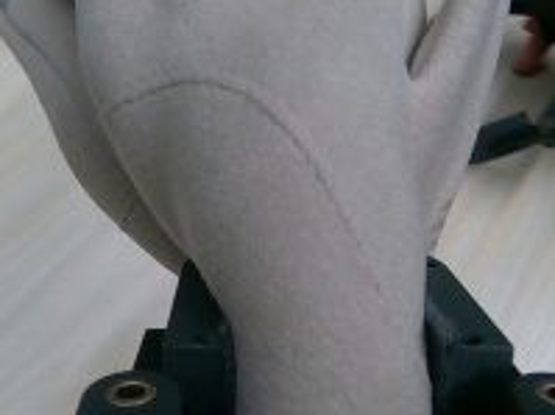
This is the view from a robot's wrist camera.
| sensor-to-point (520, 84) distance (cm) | 39.5 |
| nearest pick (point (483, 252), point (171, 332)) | point (171, 332) |
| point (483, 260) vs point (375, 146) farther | point (483, 260) |
